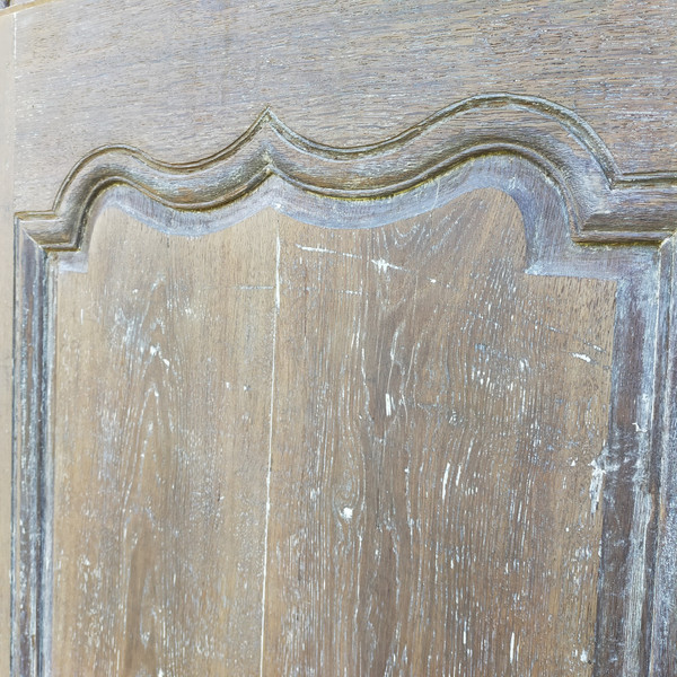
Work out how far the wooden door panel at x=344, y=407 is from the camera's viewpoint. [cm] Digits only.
58.4
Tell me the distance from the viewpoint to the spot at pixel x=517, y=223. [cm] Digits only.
54.7
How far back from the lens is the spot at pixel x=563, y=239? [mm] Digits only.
538
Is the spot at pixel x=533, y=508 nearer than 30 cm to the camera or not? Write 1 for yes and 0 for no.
0
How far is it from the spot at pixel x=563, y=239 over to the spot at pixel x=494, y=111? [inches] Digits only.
3.3
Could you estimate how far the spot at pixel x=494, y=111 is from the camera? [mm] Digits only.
543
